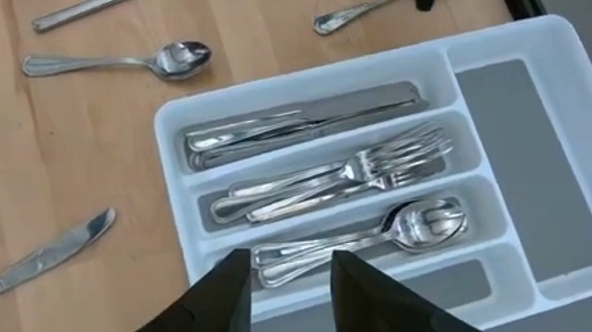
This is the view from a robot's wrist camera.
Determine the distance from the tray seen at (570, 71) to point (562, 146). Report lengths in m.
The tray seen at (570, 71) and point (562, 146) sit about 0.071 m from each other.
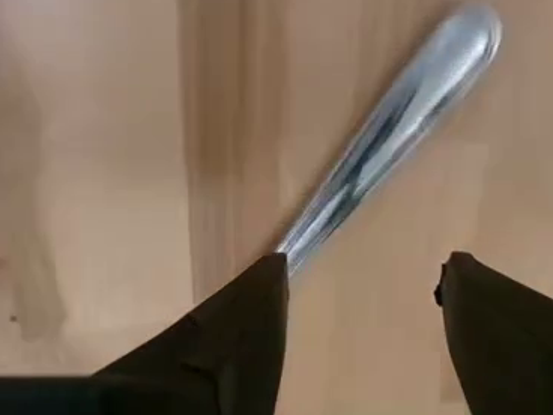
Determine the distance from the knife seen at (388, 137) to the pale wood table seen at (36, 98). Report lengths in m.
The knife seen at (388, 137) and the pale wood table seen at (36, 98) sit about 0.089 m from each other.
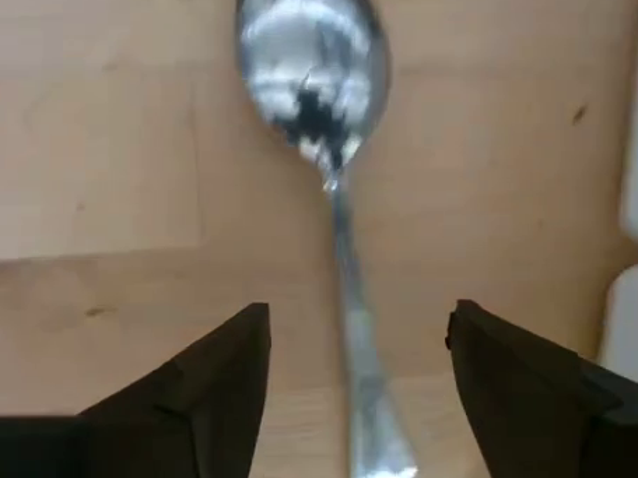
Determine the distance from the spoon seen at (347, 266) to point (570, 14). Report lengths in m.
The spoon seen at (347, 266) and point (570, 14) sit about 0.104 m from each other.
